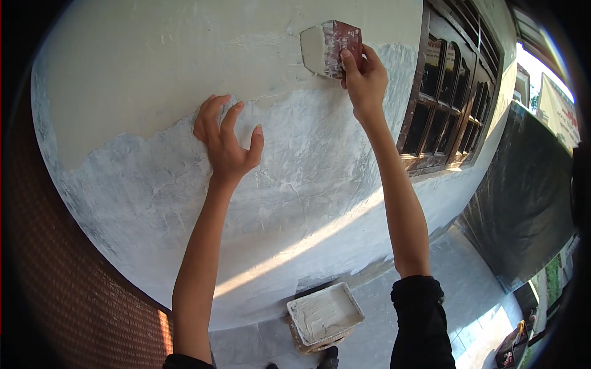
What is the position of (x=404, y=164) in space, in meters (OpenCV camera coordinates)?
(0.387, -0.088, 0.582)

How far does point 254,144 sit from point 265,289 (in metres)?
0.719

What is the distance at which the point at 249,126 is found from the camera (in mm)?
298

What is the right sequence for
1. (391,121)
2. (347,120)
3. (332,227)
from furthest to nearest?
(332,227) > (391,121) > (347,120)

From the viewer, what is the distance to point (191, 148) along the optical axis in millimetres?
282

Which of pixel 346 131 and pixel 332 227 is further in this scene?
pixel 332 227

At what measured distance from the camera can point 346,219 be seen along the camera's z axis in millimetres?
588

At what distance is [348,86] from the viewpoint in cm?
23.5

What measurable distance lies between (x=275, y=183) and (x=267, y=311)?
1.088 meters

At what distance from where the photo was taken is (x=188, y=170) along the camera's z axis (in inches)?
11.92

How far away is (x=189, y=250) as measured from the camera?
0.249 metres

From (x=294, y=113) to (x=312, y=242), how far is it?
427 millimetres

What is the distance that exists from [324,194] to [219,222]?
0.921ft

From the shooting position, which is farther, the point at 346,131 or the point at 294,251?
the point at 294,251

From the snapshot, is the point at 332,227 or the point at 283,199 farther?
the point at 332,227

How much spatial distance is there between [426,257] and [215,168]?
0.363 meters

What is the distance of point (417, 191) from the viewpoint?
2.193 feet

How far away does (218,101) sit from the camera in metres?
0.218

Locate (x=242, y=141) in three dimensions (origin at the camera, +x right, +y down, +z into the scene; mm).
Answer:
(-90, -83, 312)

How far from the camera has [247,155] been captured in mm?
271

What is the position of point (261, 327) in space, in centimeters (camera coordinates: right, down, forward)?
(-25.0, 104.1, 112.6)

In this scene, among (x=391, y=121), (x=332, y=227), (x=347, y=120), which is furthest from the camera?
(x=332, y=227)

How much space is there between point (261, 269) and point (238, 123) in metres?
0.521
